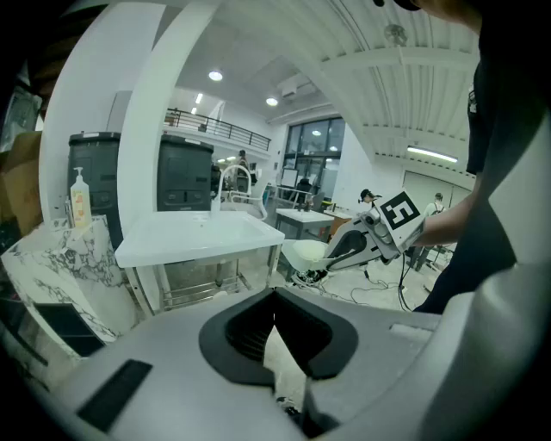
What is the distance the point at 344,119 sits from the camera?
206.3 cm

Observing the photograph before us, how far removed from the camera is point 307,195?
3.269 metres

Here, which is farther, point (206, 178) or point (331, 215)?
point (331, 215)

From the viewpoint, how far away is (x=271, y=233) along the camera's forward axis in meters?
0.686

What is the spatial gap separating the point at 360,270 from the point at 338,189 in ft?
11.873

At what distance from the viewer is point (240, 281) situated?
1105 mm

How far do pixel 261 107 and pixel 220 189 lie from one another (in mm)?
7221

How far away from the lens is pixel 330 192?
5258mm

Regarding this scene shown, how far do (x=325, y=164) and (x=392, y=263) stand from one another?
467.3 centimetres

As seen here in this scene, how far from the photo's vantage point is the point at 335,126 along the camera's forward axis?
4.753 metres

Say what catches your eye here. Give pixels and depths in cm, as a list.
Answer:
- dish (307, 253): 24.7 cm
- sink (197, 234): 71.4 cm

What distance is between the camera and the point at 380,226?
0.638ft

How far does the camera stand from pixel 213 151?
3.456ft

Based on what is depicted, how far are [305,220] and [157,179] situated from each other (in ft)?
4.414

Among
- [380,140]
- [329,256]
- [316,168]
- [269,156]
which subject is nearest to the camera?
[329,256]

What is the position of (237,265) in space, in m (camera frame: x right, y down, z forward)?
(-0.348, 0.417, 1.120)

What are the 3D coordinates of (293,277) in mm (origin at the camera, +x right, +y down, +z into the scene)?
(205, 673, 1430)

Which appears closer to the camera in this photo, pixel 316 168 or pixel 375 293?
pixel 375 293
